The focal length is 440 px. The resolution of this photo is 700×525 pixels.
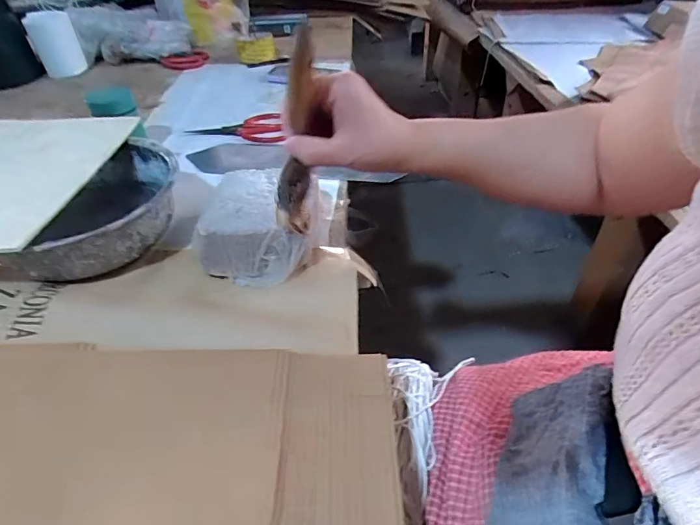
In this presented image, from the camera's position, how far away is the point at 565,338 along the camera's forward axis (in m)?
1.18

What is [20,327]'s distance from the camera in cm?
41.8

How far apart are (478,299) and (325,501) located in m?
1.18

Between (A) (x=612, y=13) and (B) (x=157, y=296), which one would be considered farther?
(A) (x=612, y=13)

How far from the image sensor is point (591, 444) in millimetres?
261

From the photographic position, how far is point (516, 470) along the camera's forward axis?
11.40 inches

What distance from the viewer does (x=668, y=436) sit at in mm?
182

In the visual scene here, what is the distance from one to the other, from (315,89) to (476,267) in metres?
1.24

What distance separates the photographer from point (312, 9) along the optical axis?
4.250 feet

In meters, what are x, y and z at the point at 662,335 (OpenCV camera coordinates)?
(0.138, 0.032, 0.195)

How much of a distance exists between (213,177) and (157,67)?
2.059ft

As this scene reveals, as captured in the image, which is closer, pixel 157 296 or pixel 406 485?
pixel 406 485

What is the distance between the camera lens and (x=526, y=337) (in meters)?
1.21

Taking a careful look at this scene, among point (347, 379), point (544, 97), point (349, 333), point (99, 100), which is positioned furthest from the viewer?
point (544, 97)

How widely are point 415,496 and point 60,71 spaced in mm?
1270

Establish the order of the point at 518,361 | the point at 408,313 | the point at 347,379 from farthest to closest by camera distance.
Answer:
the point at 408,313, the point at 518,361, the point at 347,379

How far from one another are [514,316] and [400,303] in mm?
342

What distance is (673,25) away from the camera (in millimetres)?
1346

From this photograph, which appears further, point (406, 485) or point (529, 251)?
point (529, 251)

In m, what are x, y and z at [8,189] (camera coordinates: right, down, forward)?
(-0.364, -0.078, 0.470)

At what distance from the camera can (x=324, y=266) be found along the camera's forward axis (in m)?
0.48

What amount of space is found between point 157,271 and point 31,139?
0.28 m

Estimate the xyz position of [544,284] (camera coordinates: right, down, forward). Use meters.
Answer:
(0.616, 0.069, 1.392)
